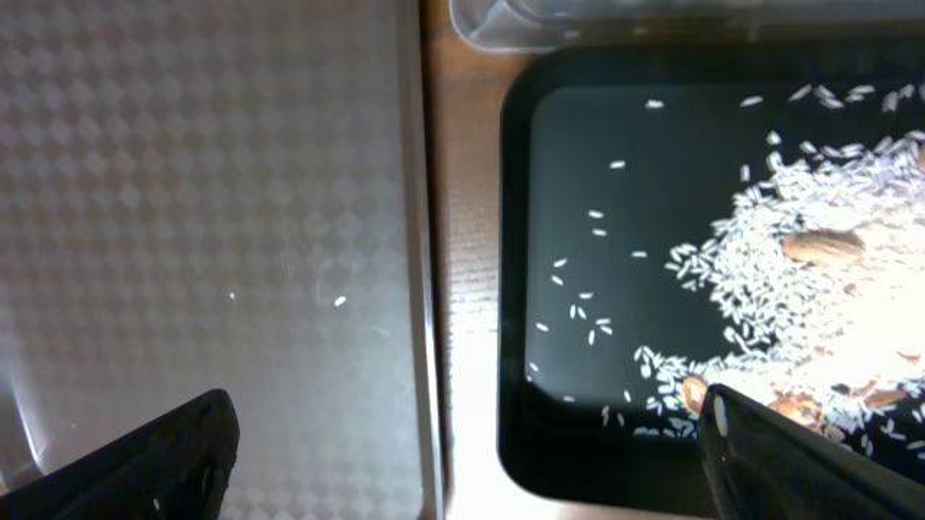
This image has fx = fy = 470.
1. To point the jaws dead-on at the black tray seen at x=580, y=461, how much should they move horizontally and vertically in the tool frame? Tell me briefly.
Go 5.8 cm right and 11.1 cm down.
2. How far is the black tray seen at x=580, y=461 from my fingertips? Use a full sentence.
The distance from the fingertips to the black tray seen at x=580, y=461 is 15.5 cm.
